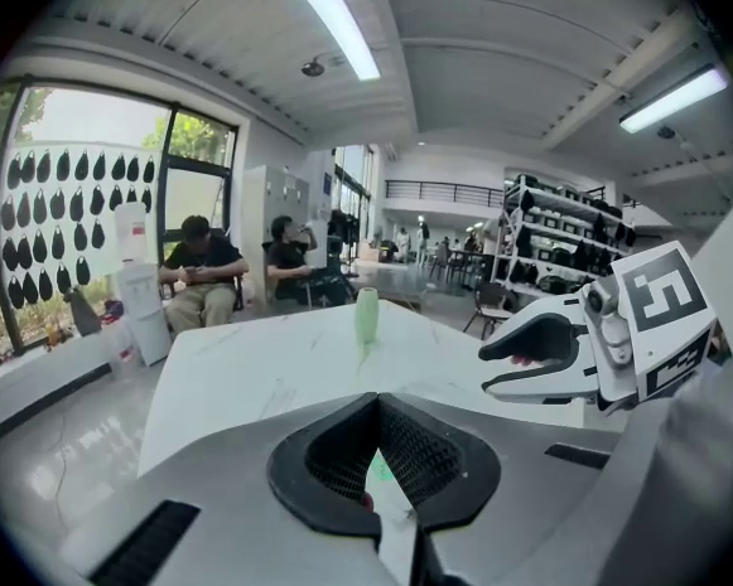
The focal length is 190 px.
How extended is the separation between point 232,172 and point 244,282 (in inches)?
61.06

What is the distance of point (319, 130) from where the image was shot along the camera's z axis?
2715 mm

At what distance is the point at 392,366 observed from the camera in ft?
1.202

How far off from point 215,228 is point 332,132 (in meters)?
2.428

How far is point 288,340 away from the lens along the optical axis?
42.6cm

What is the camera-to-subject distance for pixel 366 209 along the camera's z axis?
530.0cm

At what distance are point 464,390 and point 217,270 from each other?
5.383 feet

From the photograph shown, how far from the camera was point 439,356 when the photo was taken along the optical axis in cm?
40.9

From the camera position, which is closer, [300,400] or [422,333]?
[300,400]

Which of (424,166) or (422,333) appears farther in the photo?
(424,166)

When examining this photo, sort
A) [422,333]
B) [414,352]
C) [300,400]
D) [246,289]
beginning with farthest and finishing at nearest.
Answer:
[246,289] → [422,333] → [414,352] → [300,400]

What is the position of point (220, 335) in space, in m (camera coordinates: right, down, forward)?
(-0.366, 0.104, 0.405)

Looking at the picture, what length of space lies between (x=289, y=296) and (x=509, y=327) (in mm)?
2021

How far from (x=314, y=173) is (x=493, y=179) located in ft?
15.535

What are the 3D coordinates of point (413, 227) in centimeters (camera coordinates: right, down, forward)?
(139.9, -199.6, 550.7)

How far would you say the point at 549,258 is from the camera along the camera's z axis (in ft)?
6.150

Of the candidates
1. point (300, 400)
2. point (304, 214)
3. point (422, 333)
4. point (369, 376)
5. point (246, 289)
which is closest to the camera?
point (300, 400)

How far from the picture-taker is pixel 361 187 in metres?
4.997

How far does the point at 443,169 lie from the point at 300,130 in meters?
3.848

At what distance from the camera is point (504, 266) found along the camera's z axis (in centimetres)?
243.7

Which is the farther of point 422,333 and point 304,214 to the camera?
point 304,214

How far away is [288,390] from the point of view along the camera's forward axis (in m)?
0.278

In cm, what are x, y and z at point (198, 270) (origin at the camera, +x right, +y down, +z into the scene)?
(-121.9, -17.5, 113.4)
